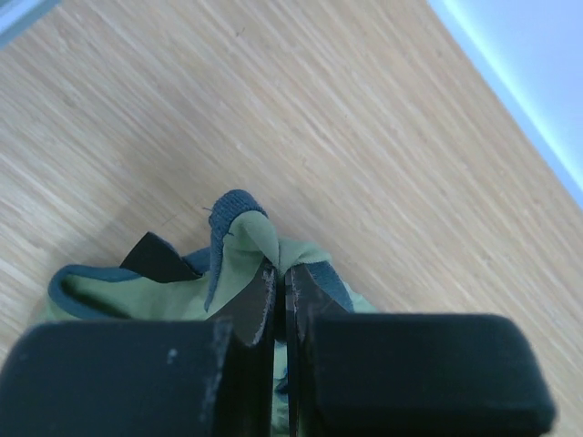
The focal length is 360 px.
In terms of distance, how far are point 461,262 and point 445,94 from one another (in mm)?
199

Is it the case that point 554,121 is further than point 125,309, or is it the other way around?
point 554,121

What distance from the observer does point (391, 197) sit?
39.0 cm

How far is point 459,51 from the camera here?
423mm

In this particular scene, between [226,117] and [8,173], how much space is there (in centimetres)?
17.8

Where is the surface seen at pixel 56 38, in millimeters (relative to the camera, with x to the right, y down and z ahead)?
(-191, -147, 285)

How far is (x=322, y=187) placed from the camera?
362 millimetres

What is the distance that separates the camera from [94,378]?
3.0 cm

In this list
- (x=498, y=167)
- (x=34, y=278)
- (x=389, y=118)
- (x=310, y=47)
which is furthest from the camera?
(x=498, y=167)

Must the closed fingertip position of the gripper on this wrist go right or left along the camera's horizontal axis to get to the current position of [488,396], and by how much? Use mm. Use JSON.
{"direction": "right", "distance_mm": 20}

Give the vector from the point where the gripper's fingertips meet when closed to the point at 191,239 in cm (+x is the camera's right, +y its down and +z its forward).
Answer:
(-8.7, -0.1, 17.1)

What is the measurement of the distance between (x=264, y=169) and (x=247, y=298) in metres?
0.255

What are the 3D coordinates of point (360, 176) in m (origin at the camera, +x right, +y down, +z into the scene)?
(0.072, -0.047, 0.377)

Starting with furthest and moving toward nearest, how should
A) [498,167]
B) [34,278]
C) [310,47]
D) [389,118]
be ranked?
[498,167], [389,118], [310,47], [34,278]

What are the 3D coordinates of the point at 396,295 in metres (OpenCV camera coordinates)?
(0.115, 0.082, 0.392)

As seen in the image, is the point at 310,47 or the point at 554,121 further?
the point at 554,121

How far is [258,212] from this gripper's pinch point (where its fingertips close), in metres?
0.025

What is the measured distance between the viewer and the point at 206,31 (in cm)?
32.5

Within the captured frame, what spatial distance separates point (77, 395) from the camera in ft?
0.097

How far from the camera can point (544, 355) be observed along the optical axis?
468mm

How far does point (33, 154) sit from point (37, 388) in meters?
0.317

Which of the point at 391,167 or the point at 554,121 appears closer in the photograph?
the point at 391,167

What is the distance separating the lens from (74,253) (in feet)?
0.948

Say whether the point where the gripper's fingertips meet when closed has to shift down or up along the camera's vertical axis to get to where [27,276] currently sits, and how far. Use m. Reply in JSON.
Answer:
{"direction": "down", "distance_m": 0.026}

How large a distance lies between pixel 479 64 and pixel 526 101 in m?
0.081

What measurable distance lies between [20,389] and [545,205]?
22.39 inches

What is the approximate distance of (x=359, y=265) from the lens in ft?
1.236
